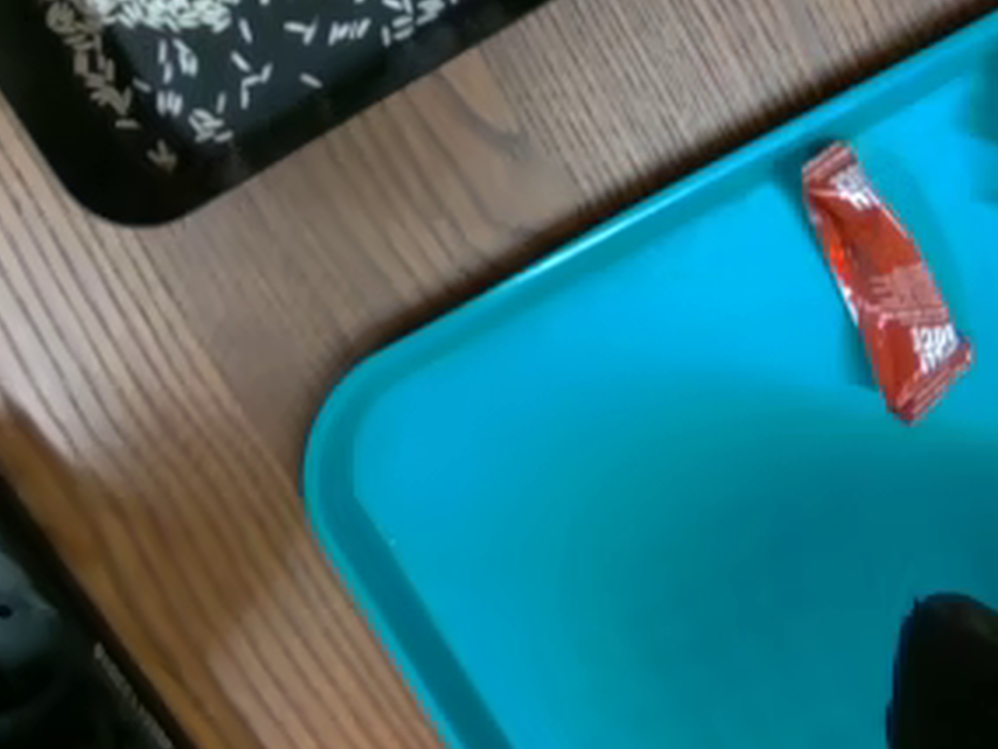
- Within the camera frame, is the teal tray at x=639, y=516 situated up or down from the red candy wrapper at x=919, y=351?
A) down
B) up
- A
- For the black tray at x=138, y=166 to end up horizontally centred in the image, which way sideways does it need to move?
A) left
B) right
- B
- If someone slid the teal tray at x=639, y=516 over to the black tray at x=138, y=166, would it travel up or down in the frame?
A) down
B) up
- B
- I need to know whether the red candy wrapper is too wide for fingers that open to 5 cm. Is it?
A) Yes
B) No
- B
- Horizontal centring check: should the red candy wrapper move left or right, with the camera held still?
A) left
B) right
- A
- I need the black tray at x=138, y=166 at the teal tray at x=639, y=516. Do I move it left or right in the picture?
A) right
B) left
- A
